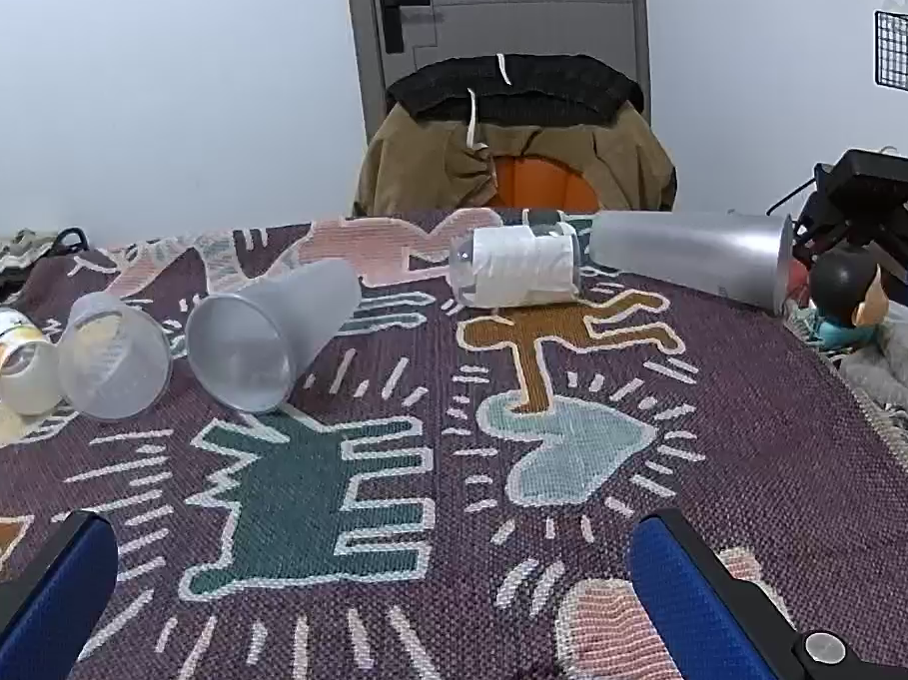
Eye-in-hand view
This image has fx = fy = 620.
The white-labelled cup @ (517, 265) is roughly 66 millimetres across.
Going straight from the jacket @ (512, 133) to the yellow-labelled cup @ (18, 367) covers 964 millimetres.
From one end to the other, the white-labelled cup @ (517, 265) is roughly 106 millimetres.
Straight-line distance, the table cloth @ (363, 552) to the tall frosted cup @ (702, 258): 373 millimetres.
